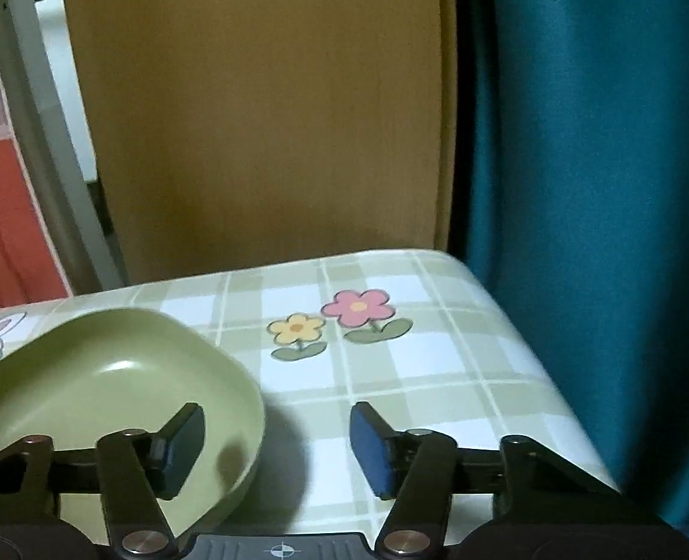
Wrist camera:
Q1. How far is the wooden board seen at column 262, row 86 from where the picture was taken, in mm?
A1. 301

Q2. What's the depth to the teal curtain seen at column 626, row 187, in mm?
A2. 194

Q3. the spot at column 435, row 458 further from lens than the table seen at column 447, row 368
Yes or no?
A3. No

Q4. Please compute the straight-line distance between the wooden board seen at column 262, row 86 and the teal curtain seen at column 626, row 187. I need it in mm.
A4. 248

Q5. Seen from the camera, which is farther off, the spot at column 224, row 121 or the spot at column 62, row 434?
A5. spot at column 224, row 121

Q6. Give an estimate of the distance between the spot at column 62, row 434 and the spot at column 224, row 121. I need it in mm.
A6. 249

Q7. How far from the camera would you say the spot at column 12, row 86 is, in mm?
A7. 231

